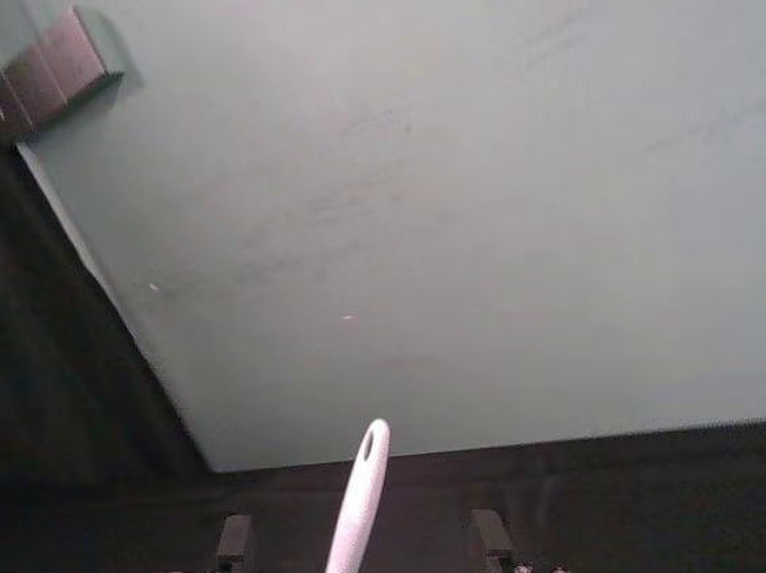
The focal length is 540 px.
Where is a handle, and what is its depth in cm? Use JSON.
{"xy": [370, 466], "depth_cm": 19.4}
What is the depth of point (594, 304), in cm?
66.1
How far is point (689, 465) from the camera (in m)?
0.34
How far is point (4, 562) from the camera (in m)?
0.61
